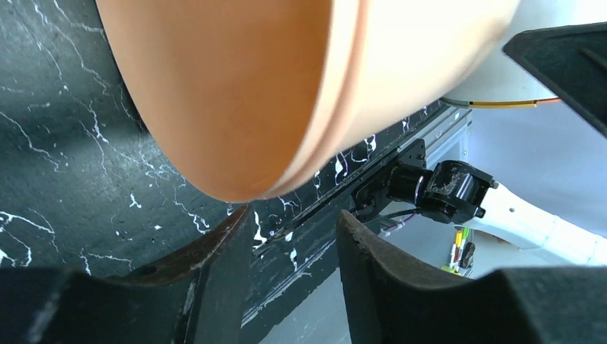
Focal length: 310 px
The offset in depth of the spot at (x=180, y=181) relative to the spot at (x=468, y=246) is -21.4 inches.
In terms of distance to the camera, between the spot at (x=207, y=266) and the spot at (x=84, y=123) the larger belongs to the spot at (x=84, y=123).
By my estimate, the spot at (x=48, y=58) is 8.7 inches from the camera.
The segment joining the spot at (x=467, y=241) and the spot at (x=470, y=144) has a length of 11.2 inches.
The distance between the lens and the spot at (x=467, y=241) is 32.9 inches.
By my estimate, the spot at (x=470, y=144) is 28.1 inches from the camera.
